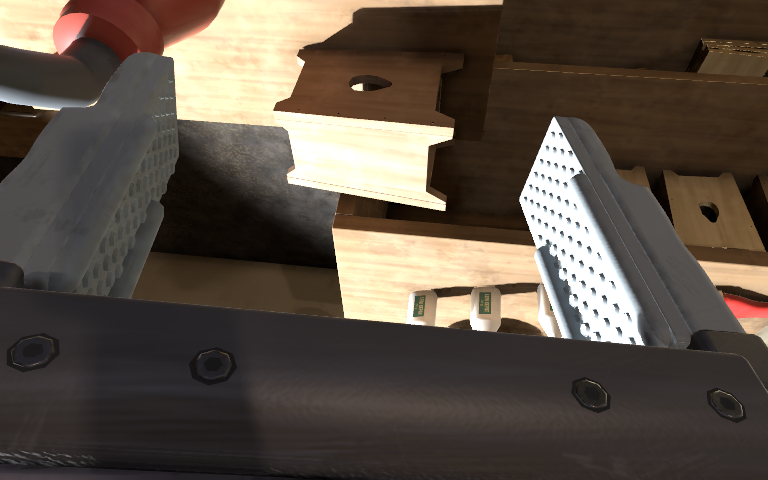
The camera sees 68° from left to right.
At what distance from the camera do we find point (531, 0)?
0.935 m

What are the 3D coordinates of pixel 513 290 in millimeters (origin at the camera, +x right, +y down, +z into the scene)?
(145, 57, 641)

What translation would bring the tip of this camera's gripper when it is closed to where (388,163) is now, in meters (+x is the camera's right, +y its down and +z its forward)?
(0.009, -0.045, 0.392)

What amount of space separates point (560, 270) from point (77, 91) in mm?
222

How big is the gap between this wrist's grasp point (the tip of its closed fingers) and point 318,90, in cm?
40.4

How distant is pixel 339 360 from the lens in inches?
2.53

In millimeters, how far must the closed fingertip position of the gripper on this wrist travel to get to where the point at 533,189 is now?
48

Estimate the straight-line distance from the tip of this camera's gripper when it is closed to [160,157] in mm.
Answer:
51

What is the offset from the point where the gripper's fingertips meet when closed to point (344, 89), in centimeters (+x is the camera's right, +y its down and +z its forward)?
(-3.2, -11.3, 38.3)

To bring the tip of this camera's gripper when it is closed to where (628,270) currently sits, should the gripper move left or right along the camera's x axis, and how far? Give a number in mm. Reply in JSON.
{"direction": "right", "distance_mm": 50}

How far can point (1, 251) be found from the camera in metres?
0.079

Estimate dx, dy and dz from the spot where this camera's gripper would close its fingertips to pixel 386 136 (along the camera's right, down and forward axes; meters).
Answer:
(0.007, -0.066, 0.365)

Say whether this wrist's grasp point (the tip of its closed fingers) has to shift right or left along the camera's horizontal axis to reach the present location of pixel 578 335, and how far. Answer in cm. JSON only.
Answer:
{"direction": "right", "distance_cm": 4.6}

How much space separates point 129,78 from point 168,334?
0.263 feet

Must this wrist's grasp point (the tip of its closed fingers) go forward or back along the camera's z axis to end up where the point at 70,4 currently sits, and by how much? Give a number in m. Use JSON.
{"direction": "forward", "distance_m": 0.123}

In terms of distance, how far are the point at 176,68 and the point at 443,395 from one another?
63.3 centimetres

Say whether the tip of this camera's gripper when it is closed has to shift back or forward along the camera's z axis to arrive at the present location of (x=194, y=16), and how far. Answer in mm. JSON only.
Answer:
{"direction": "forward", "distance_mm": 169}

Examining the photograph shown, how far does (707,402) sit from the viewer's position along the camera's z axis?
0.228ft

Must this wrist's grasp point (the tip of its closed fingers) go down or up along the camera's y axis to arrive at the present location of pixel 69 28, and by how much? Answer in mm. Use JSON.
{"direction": "up", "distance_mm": 72}

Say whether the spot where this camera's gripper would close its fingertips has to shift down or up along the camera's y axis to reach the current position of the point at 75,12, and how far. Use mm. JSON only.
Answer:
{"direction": "up", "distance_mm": 78}
